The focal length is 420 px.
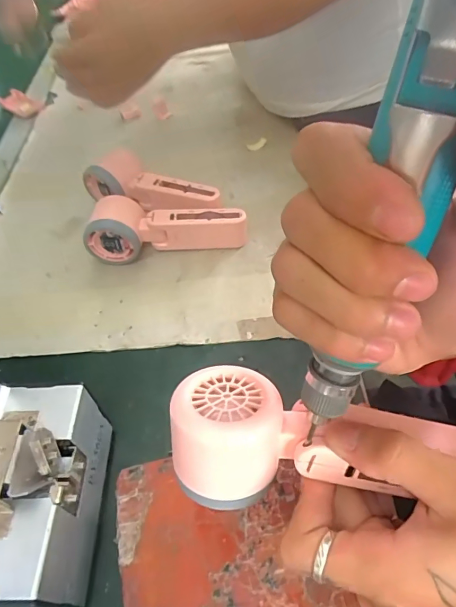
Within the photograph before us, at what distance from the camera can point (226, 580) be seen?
0.249 m

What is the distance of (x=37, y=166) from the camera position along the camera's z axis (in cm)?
63.0

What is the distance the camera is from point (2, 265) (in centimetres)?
48.2

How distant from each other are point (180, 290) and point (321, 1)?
314 mm

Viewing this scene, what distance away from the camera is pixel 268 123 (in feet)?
1.972

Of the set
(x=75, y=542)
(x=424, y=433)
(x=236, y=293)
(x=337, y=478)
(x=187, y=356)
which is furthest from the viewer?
(x=236, y=293)

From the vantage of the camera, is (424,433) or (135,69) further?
(135,69)

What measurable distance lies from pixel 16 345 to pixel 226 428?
0.293 m

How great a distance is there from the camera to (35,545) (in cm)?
23.1

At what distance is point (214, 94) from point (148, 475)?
24.31 inches

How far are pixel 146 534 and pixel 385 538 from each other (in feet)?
0.498

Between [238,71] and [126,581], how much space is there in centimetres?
69.5

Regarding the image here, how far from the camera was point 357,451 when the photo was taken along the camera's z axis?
0.648 ft

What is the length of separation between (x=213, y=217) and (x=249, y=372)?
24.5 cm

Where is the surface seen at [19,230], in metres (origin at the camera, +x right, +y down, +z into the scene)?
(-0.254, -0.089, 0.516)

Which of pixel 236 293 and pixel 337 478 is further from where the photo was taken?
pixel 236 293

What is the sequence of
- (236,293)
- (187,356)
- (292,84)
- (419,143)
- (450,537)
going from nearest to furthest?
(419,143), (450,537), (187,356), (236,293), (292,84)

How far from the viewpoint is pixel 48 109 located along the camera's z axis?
70.8cm

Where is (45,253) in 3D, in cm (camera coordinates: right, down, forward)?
(-21.1, -5.8, 49.2)

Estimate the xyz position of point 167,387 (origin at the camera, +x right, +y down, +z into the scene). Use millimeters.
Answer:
(-53, 74, 372)

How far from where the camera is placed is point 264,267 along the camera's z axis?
1.495ft

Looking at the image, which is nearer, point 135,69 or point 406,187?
point 406,187

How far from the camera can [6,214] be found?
1.738 ft
